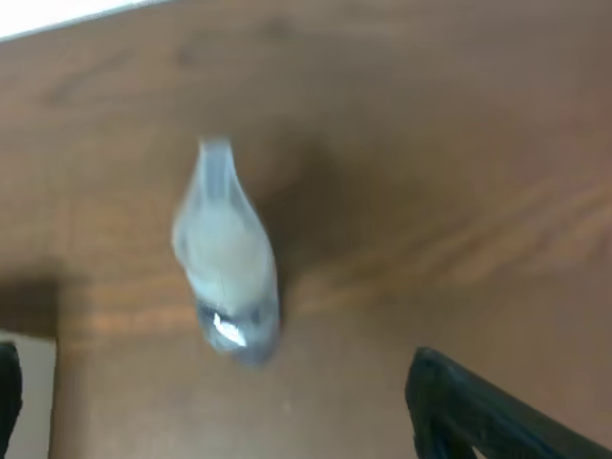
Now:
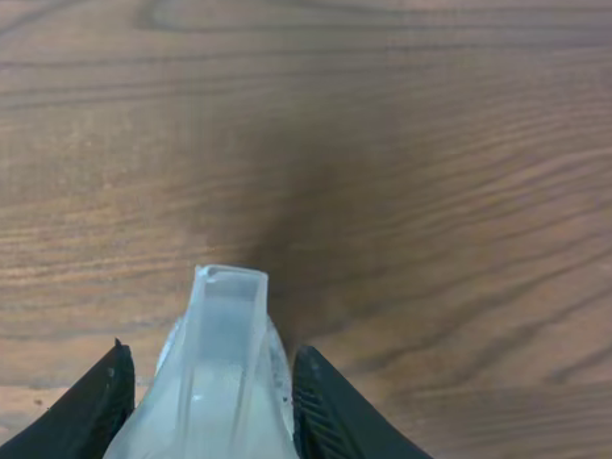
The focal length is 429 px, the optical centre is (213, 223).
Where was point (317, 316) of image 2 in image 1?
[323, 248]
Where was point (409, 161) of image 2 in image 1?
[380, 138]
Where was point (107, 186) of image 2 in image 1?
[167, 176]
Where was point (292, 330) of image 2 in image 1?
[306, 259]
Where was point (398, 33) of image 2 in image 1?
[365, 52]
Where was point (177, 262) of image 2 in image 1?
hidden
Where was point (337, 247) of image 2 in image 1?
[333, 201]
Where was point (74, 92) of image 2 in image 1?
[137, 116]
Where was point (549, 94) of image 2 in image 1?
[479, 82]
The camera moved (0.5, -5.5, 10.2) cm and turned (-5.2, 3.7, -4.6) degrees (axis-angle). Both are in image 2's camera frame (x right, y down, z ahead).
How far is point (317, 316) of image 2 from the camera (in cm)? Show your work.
Same point in image 1: (323, 248)
Lens distortion: small
With the camera's turn undone = (323, 248) rotated by (5.2, -3.7, 4.6) degrees = (293, 216)
Parallax in y = 216 - 316 = -100 px
Pixels from centre = 216 - 223 = -7 px
Depth = (focal length * move down - pixels from centre * move ahead) / parallax = (429 * (-5.5) - (-7) * 10.2) / (-100) = (-2359.5 - (-71.4)) / (-100) = -2288.1 / (-100) = 22.9 cm
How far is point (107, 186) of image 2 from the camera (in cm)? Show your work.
Same point in image 1: (167, 176)
Lens distortion: small
With the camera's turn undone = (167, 176) rotated by (5.2, -3.7, 4.6) degrees = (143, 131)
Parallax in y = 131 - 186 = -55 px
Pixels from centre = 131 - 223 = -92 px
Depth = (focal length * move down - pixels from centre * move ahead) / parallax = (429 * (-5.5) - (-92) * 10.2) / (-55) = (-2359.5 - (-938.4)) / (-55) = -1421.1 / (-55) = 25.8 cm
